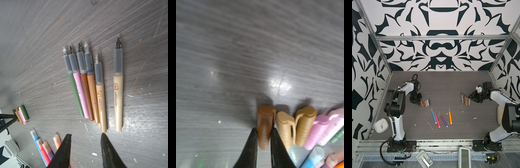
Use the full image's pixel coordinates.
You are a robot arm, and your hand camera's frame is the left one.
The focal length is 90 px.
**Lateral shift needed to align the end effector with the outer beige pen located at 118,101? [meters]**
0.044 right

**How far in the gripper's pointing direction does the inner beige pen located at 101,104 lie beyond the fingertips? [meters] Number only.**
0.055

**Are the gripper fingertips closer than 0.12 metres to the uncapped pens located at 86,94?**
yes

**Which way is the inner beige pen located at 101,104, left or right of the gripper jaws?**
right

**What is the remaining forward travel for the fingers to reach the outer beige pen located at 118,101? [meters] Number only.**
0.042

